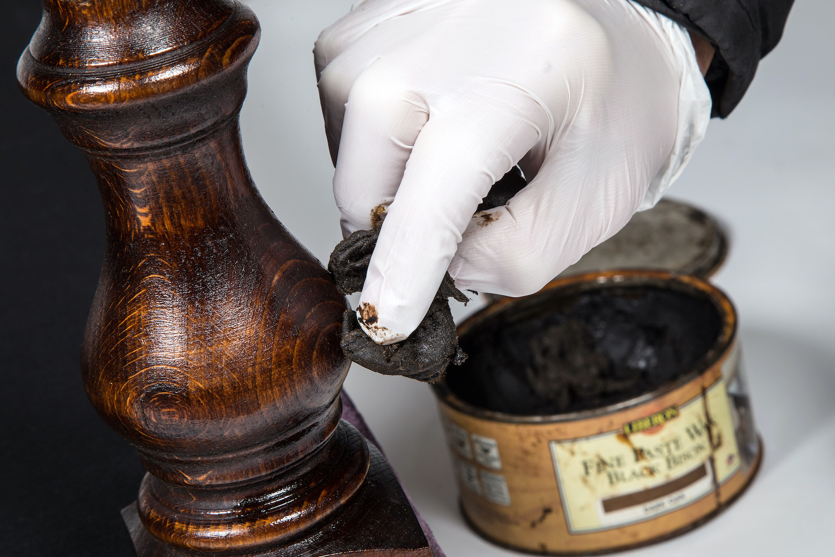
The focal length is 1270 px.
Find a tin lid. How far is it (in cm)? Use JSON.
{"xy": [661, 244], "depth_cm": 52.0}
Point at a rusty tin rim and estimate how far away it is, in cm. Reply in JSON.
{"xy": [594, 284], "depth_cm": 43.0}
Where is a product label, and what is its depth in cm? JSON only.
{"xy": [647, 464], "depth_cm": 36.2}
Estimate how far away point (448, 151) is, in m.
0.23
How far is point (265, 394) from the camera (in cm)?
21.8
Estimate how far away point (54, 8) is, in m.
0.21
